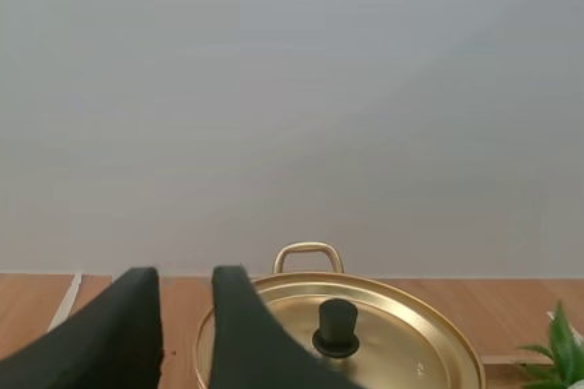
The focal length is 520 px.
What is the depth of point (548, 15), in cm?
43.8
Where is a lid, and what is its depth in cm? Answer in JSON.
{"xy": [414, 357], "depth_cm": 30.9}
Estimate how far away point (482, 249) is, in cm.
52.4
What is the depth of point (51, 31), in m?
0.44
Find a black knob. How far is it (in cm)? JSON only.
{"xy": [336, 340], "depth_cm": 30.3}
